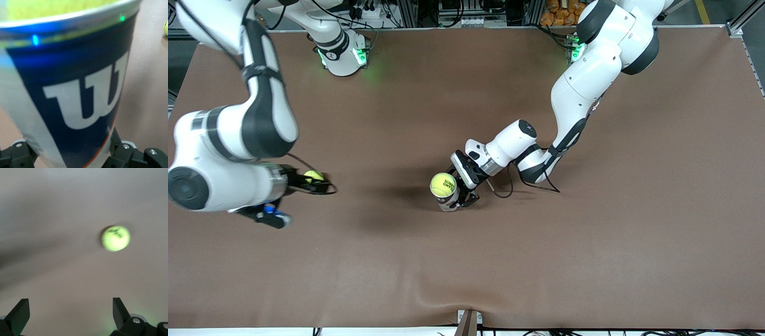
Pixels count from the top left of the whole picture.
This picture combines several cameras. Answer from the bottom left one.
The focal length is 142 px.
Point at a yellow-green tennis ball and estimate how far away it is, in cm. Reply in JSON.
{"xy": [116, 238], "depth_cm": 36.6}
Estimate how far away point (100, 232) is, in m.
0.414
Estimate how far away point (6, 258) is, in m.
0.411
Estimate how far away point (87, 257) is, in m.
0.445
